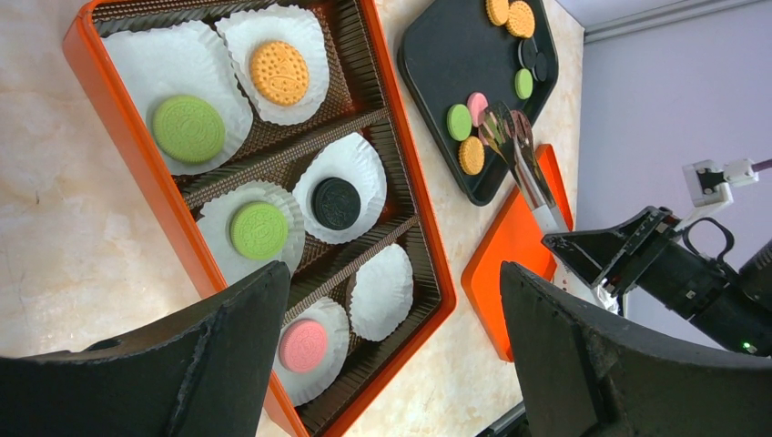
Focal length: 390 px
**Question:** If the gripper is at the image centre, which way, left or right, must it move in the image to get away from the green cookie seen at x=188, y=127? Format: JSON
**Answer:** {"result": "right"}

**Question:** Reading the image line by line, starting at the top like a page of text, which of the black cookie seen at x=336, y=204 or the pink cookie seen at x=304, y=339 comes earlier? Format: JSON
**Answer:** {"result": "the black cookie"}

**Question:** Which side edge of the image, right or left, would the green cookie seen at x=188, y=127 reach first if pushed sideways along the shortest route out? Format: JSON
**Answer:** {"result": "left"}

